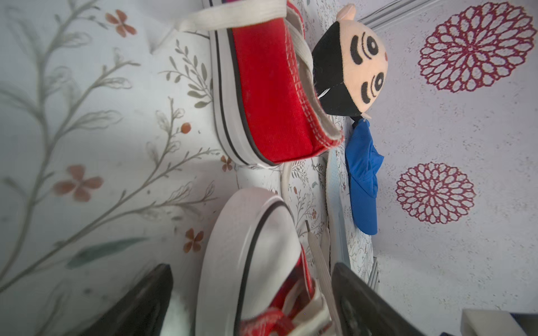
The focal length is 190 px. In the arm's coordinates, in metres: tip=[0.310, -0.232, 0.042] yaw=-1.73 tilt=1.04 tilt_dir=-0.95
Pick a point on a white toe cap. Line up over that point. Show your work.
White toe cap: at (273, 250)
Where the gripper would land: (256, 272)
Gap right in the image ≈ 0.011 m
Gap up in the image ≈ 0.009 m
Image right, in the arm's axes = (cos(yaw), sin(yaw)) = (cos(-1.73), sin(-1.73)) = (-0.159, -0.987)
Image up, in the arm's axes = (-sin(yaw), cos(yaw)) = (0.987, -0.159)
Move = gap right × image right + gap up × image up = 0.011 × (-0.159, -0.987) + 0.009 × (0.987, -0.159) = (0.007, -0.012) m
Goal = tip + move = (0.310, -0.232) + (0.007, -0.012) = (0.317, -0.244) m
Distance to move = √(0.007² + (-0.012)²) = 0.014 m
Already lined up (within 0.02 m)? 0.014 < 0.02, so yes
